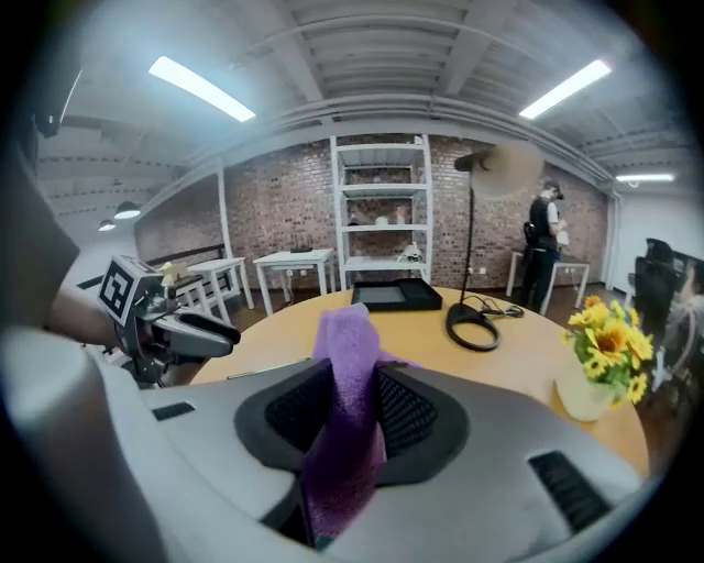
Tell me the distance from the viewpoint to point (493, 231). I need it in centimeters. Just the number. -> 201.9
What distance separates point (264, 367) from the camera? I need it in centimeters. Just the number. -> 30.5
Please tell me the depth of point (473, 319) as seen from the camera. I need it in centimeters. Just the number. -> 41.0
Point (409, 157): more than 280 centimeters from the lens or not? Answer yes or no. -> No.
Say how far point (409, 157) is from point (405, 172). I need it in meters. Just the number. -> 0.331
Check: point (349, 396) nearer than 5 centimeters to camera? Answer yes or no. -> No.
